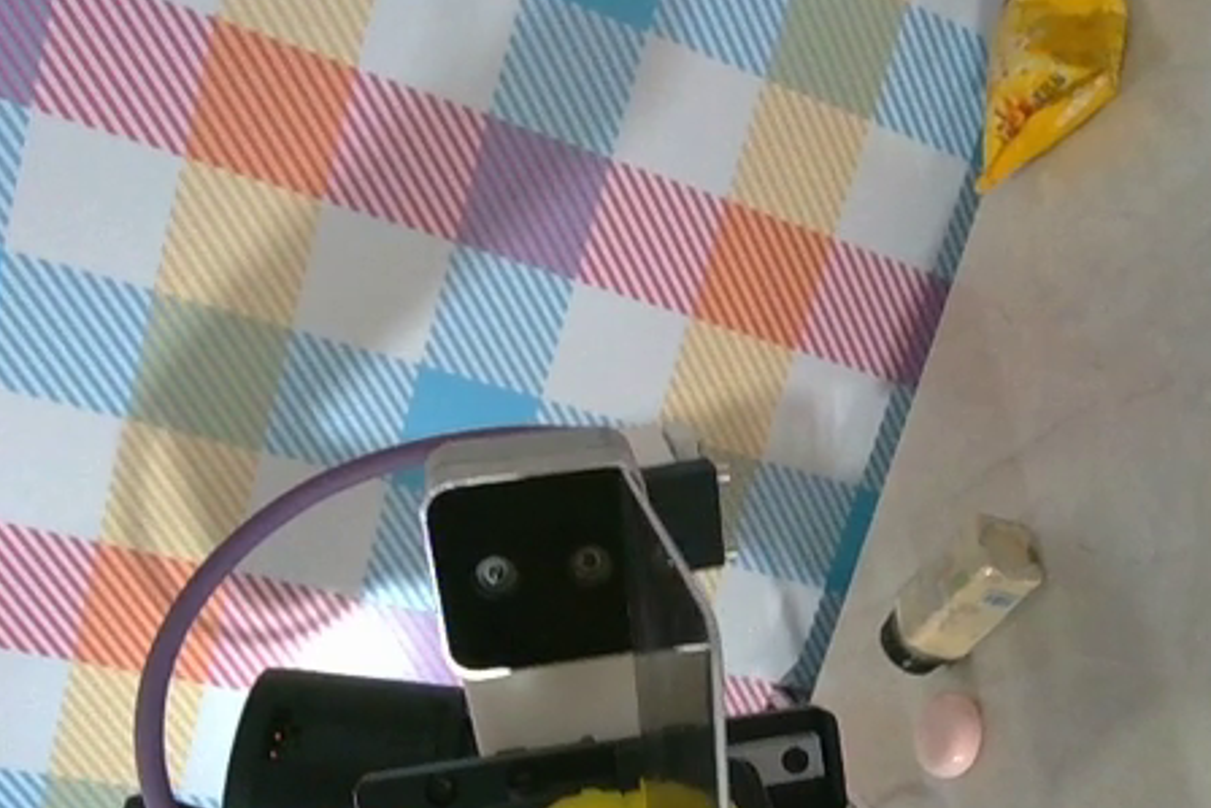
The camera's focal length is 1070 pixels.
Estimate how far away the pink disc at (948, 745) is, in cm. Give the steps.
Real span ≈ 4.9 cm
Edge pixels: (948, 693), (948, 779)
Span in the image = 779 - 693 = 86 px
Distance = focal length × real span / span in the image = 1070 × 4.9 / 86 = 61.0 cm
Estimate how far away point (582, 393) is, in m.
0.774
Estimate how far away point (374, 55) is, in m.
0.686
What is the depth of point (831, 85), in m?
0.769
